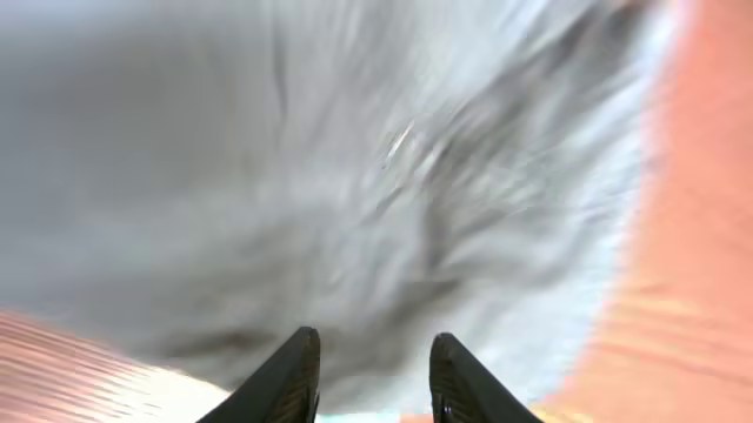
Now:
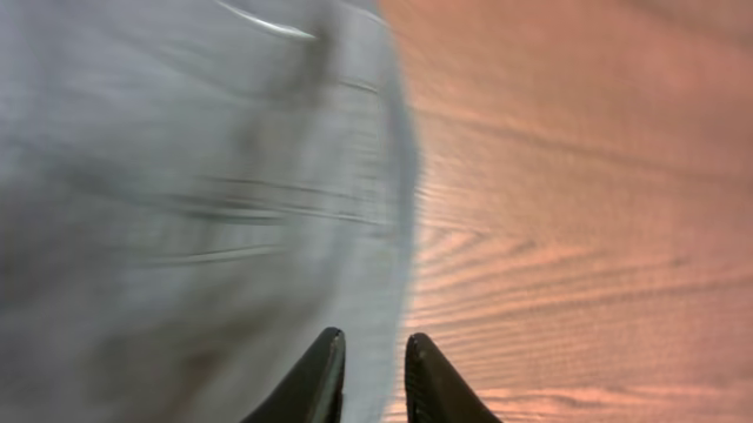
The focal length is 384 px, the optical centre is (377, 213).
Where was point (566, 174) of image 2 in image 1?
[714, 233]
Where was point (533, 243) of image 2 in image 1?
[660, 288]
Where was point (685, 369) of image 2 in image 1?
out of view
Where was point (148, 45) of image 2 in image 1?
out of view
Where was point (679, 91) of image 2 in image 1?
out of view
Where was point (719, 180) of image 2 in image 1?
out of view
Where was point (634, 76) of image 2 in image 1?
out of view
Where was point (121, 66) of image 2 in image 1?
out of view
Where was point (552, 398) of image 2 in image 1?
out of view
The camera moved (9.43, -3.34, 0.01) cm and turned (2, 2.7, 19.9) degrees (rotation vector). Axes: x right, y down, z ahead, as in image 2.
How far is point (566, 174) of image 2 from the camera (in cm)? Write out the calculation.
Match in image 1: (714, 233)
Lens distortion: small
With the camera's turn undone = (714, 233) rotated by (-2, -2.7, -19.9) degrees = (672, 137)
Disparity in x = 672 - 566 = 106 px
Pixels from centre = 672 - 377 = 295 px
Depth = (focal length · move right - pixels from centre · move ahead) / disparity = (384 · 9.43 - 295 · 0.01) / 106 = (3621.12 - 2.95) / 106 = 3618.17 / 106 = 34.1 cm
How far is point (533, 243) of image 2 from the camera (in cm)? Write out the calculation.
Match in image 1: (660, 288)
Lens distortion: small
With the camera's turn undone = (660, 288) rotated by (-2, -2.7, -19.9) degrees = (644, 204)
Disparity in x = 644 - 533 = 111 px
Pixels from centre = 644 - 377 = 267 px
Depth = (focal length · move right - pixels from centre · move ahead) / disparity = (384 · 9.43 - 267 · 0.01) / 111 = (3621.12 - 2.67) / 111 = 3618.45 / 111 = 32.6 cm
